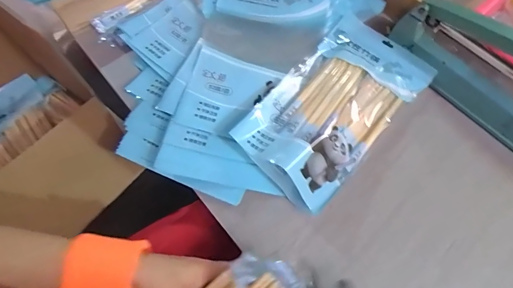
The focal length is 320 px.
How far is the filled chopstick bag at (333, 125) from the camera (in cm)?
51.4
